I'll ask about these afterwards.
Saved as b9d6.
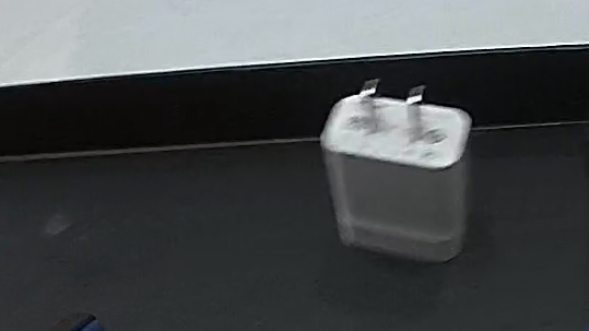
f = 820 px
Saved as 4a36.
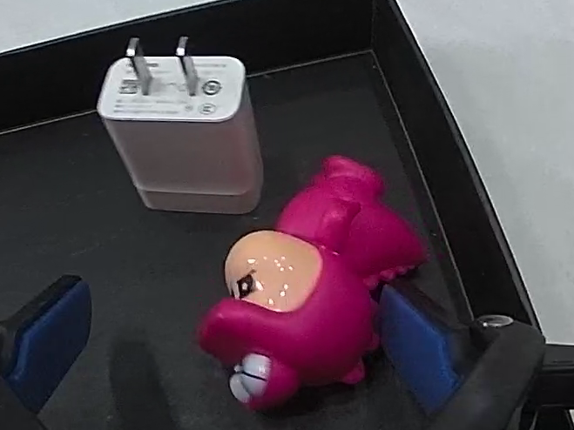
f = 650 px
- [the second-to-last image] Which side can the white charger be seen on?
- right
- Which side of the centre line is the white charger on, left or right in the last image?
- left
